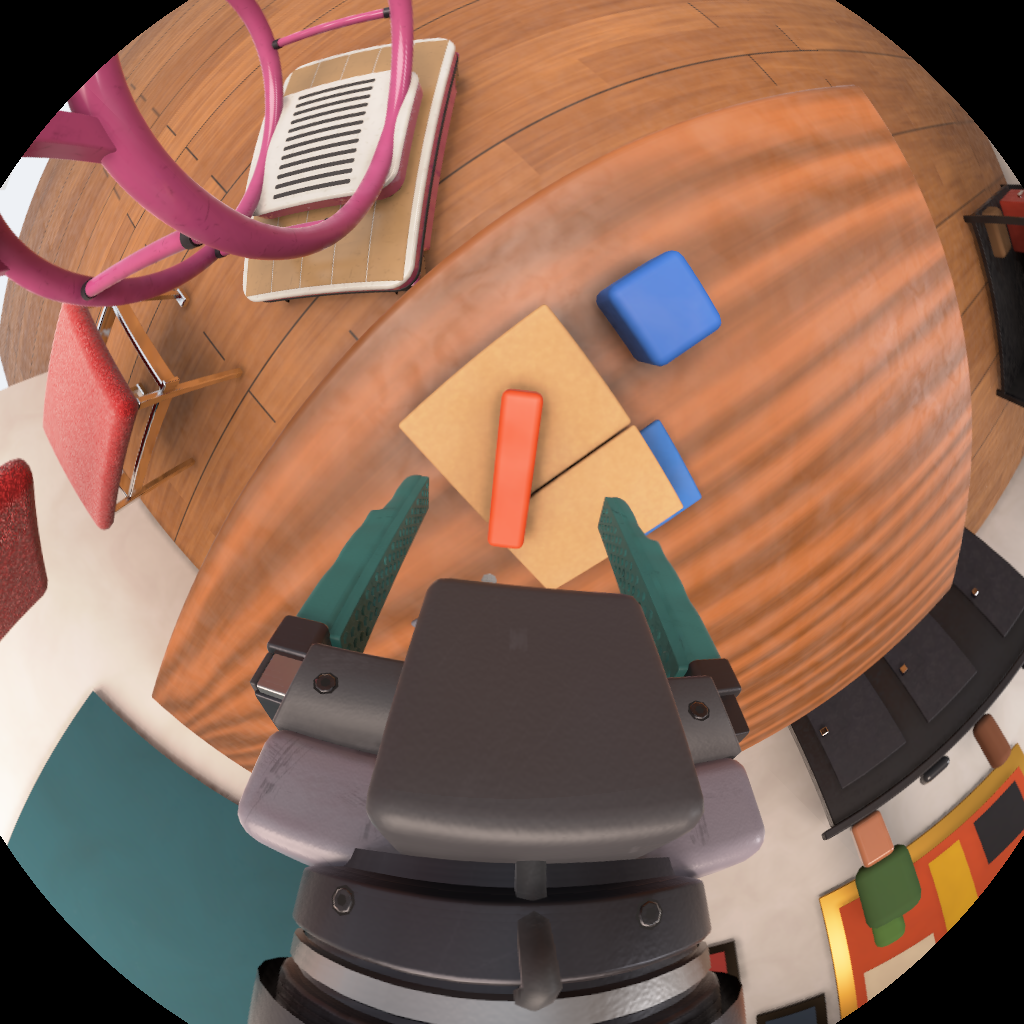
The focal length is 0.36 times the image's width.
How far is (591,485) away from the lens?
9.99 inches

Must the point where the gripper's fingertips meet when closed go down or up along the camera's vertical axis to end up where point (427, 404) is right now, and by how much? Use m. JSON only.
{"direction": "up", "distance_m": 0.068}

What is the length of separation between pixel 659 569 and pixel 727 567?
27.4 centimetres

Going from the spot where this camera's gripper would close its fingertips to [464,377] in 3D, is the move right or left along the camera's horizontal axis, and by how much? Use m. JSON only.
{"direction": "left", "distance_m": 0.033}

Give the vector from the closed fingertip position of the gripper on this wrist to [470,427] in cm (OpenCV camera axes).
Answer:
(-3.0, -5.2, 7.2)

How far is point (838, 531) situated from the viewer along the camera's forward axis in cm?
30.4

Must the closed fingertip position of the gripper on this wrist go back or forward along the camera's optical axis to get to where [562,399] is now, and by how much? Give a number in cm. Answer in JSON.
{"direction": "forward", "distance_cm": 6.2}

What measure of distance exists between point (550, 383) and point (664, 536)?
175 millimetres

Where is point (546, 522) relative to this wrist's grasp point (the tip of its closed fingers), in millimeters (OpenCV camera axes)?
(24, 12, 100)

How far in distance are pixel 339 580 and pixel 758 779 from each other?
288.0 centimetres

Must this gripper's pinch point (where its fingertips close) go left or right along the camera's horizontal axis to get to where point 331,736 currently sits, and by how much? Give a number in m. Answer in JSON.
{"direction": "left", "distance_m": 0.030}

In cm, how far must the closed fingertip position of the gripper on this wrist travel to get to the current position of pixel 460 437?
9.6

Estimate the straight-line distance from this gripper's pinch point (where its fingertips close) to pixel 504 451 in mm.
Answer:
68

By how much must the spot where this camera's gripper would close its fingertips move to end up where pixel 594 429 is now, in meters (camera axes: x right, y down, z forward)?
(0.054, -0.051, 0.071)

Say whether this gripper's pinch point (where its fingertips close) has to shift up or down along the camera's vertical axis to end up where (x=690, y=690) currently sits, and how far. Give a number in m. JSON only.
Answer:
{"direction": "down", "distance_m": 0.039}

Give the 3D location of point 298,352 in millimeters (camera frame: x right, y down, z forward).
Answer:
(-652, -487, 909)

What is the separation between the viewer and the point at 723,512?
0.973 ft

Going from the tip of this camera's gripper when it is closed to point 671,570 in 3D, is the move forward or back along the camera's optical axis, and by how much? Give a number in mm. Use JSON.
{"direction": "back", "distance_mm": 54}

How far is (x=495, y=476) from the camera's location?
0.237 meters

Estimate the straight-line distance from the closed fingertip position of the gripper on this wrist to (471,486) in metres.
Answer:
0.098
